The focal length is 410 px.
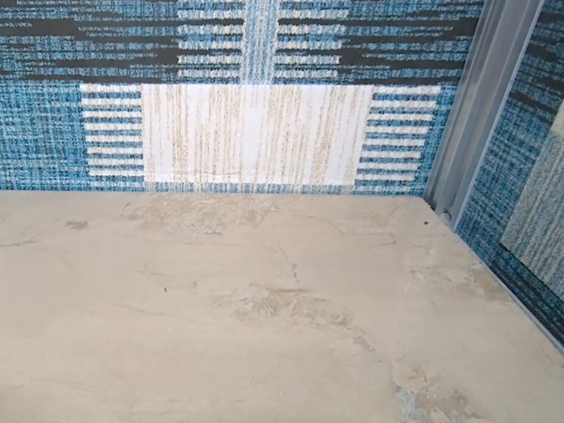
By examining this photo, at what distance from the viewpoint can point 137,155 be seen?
0.471 m

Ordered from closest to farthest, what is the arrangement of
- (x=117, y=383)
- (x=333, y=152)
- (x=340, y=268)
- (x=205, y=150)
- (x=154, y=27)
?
(x=117, y=383), (x=340, y=268), (x=154, y=27), (x=205, y=150), (x=333, y=152)

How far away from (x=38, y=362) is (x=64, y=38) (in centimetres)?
32.0

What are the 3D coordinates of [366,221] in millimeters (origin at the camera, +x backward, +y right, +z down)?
(-455, 79, 11)

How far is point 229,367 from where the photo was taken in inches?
10.55

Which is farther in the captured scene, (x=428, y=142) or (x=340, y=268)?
(x=428, y=142)

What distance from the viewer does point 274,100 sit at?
47.6cm

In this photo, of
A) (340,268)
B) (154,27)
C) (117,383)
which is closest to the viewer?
(117,383)

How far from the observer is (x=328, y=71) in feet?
1.555

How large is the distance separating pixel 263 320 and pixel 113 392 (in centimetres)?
11.9

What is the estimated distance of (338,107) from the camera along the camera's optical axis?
0.493m

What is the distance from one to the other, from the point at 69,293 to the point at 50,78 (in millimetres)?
248

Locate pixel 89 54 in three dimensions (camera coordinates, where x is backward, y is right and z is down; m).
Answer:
(-0.413, -0.205, -0.159)

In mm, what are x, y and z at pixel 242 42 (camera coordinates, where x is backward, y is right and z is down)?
(-443, -44, -165)

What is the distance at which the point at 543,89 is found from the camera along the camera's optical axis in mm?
443

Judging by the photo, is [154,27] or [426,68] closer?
[154,27]

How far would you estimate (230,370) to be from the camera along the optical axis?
266 mm

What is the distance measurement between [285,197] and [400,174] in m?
0.152

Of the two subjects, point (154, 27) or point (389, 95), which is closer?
point (154, 27)

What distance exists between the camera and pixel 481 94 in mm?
492

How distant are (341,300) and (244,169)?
21.7cm

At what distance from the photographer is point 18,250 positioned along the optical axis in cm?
32.7

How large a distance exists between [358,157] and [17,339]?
1.336 feet
